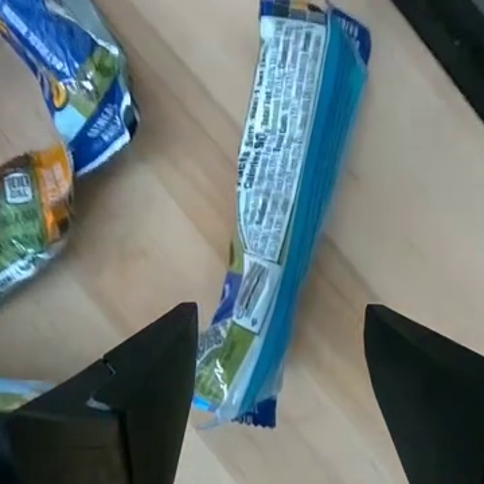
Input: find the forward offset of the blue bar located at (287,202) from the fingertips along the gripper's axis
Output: 2.1 centimeters
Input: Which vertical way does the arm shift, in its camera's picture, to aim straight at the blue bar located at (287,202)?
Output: up
